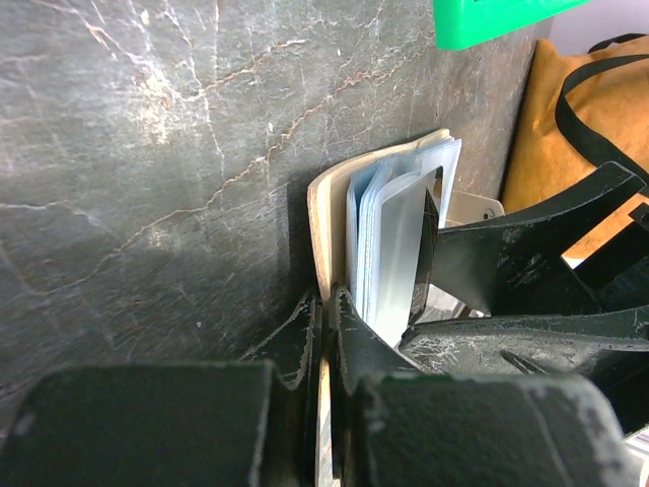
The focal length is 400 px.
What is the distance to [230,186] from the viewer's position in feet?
0.328

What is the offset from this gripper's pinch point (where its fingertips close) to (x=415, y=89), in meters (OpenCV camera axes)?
(0.043, -0.094, 0.041)

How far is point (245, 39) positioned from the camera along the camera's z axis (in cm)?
9.2

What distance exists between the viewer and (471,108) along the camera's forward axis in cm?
29.4

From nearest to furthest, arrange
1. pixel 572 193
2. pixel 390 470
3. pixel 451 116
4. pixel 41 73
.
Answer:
pixel 390 470, pixel 41 73, pixel 572 193, pixel 451 116

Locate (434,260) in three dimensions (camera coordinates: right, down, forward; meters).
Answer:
(0.053, 0.008, 0.203)

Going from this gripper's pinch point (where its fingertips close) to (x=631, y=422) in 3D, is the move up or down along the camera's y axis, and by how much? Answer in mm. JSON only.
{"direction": "down", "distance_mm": 43}

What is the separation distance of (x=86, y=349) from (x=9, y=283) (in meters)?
0.021

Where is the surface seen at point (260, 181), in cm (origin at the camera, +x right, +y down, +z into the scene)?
(-1.9, -1.7, 10.9)

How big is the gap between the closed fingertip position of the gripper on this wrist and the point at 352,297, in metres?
0.012

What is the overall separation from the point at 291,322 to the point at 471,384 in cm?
7.8

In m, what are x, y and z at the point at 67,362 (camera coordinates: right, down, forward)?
(-0.050, 0.022, 0.075)

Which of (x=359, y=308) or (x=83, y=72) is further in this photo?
(x=359, y=308)

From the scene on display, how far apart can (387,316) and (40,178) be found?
13.8cm

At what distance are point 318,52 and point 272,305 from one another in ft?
0.262

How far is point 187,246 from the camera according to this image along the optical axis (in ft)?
0.304

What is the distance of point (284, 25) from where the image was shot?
0.102 metres

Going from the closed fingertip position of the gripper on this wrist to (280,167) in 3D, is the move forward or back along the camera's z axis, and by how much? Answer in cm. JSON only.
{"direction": "back", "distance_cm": 3.4}

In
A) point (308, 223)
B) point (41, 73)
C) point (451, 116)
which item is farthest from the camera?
point (451, 116)

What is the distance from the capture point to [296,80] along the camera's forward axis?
0.366 feet

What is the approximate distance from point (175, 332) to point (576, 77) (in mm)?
547

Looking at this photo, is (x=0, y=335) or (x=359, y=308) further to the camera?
(x=359, y=308)

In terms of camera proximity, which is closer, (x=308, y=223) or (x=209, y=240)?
(x=209, y=240)

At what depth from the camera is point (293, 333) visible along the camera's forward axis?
3.84 inches

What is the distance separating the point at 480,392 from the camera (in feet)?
0.106

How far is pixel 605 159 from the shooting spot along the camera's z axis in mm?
453

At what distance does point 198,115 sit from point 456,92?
8.28 inches
